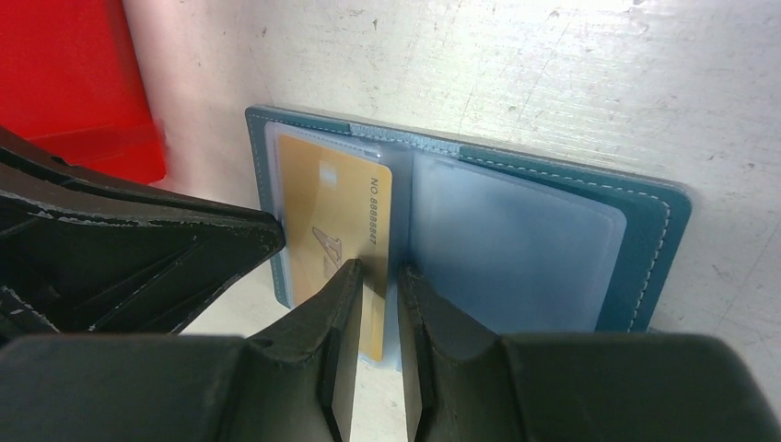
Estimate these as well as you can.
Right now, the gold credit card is 36 millimetres from the gripper tips.
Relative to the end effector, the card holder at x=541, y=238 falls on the right.
